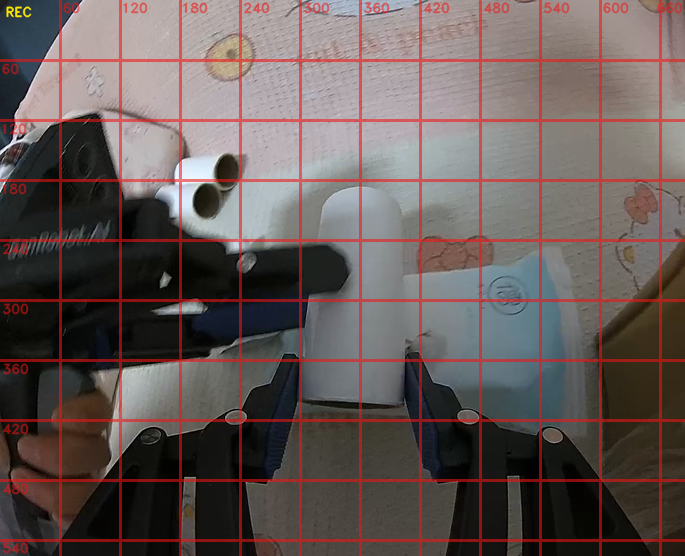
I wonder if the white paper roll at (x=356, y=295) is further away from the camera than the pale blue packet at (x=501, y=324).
no

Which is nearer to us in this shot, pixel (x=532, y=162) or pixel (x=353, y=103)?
pixel (x=532, y=162)

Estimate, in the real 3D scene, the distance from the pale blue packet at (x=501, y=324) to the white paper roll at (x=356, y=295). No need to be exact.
about 143 millimeters

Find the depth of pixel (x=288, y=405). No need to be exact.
about 95 millimeters

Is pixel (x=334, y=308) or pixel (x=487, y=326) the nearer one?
pixel (x=334, y=308)

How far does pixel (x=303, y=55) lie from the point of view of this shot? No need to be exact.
about 264 millimeters

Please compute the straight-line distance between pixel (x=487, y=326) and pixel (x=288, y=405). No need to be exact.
about 166 millimeters

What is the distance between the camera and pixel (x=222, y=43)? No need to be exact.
about 249 millimeters

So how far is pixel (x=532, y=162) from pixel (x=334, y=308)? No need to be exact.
about 284 millimeters

